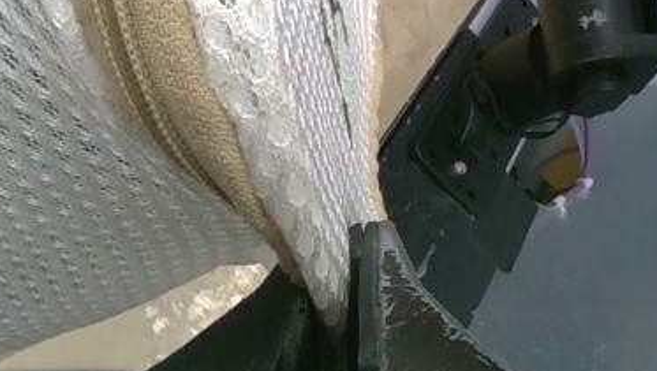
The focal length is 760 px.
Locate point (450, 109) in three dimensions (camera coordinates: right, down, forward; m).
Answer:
(0.085, -0.053, 0.521)

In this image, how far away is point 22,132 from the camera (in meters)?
0.122

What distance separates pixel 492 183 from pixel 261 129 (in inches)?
17.80

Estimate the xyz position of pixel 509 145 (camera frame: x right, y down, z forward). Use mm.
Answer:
(134, -30, 547)

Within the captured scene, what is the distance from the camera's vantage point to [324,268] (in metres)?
0.112

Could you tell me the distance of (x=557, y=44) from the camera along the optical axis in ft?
1.471

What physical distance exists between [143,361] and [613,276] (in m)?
0.372

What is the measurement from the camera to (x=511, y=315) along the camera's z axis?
1.693ft

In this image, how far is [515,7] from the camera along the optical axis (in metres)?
0.589

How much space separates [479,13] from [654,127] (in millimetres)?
220

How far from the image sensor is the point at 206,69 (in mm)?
93

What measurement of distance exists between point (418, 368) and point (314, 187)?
3.0 cm

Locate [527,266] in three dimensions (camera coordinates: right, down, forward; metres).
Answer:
(0.142, 0.057, 0.536)

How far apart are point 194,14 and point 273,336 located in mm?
40

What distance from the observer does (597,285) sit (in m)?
0.573

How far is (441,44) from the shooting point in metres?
0.550

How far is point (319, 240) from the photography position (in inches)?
4.25
